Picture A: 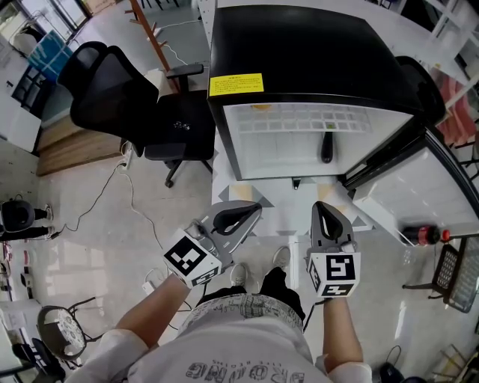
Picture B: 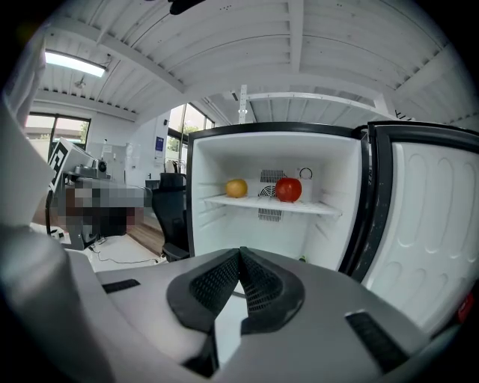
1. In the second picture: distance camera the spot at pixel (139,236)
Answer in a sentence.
The spot at pixel (139,236) has a depth from the camera of 152.1 cm.
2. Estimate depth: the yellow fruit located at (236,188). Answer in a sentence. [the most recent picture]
The depth of the yellow fruit located at (236,188) is 33.5 cm.
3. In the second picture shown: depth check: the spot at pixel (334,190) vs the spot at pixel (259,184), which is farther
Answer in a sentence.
In terms of distance to the camera, between the spot at pixel (334,190) and the spot at pixel (259,184) the larger belongs to the spot at pixel (259,184).
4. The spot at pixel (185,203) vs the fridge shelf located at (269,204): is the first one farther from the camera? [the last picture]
yes
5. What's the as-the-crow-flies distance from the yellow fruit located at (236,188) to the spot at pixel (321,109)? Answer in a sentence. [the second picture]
Between the yellow fruit located at (236,188) and the spot at pixel (321,109), the distance is 117.7 cm.
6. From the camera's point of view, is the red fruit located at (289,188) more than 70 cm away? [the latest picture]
no
